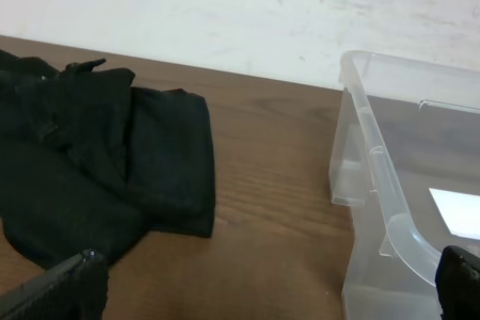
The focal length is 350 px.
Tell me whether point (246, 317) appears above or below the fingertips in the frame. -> below
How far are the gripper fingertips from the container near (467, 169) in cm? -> 39.2
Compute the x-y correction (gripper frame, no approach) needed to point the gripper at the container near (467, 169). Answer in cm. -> right by 24.0, down by 13.3
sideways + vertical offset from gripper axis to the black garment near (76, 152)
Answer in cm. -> left by 16.0, down by 6.4
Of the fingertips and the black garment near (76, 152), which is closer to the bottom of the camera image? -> the fingertips
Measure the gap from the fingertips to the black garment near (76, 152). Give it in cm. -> 25.7
